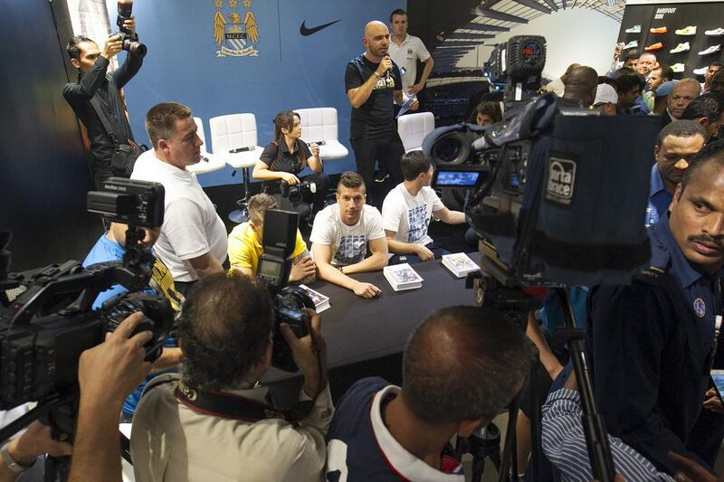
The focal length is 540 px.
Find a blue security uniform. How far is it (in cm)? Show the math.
Pixel: (654, 351)
Endpoints: (647, 458), (665, 215)
Apparent size = √((665 - 647)² + (458 - 215)²) = 244 px
Actual size ≈ 50.6 cm
Distance = focal length × actual size / apparent size = 540 × 50.6 / 244 = 112.0 cm
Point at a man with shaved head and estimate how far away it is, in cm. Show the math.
Pixel: (429, 399)
Endpoints: (328, 480), (516, 326)
Apparent size = √((516 - 328)² + (480 - 326)²) = 243 px
Actual size ≈ 43.3 cm
Distance = focal length × actual size / apparent size = 540 × 43.3 / 243 = 96.2 cm
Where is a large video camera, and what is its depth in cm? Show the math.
Pixel: (551, 184)
Endpoints: (488, 62), (629, 279)
Apparent size = √((629 - 488)² + (279 - 62)²) = 259 px
Actual size ≈ 42.3 cm
Distance = focal length × actual size / apparent size = 540 × 42.3 / 259 = 88.2 cm
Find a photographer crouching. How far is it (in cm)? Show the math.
Pixel: (233, 396)
Endpoints: (207, 479), (263, 286)
Apparent size = √((263 - 207)² + (479 - 286)²) = 201 px
Actual size ≈ 39.0 cm
Distance = focal length × actual size / apparent size = 540 × 39.0 / 201 = 104.8 cm
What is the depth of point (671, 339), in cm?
113.0
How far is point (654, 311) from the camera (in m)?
1.107
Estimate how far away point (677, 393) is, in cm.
116.4
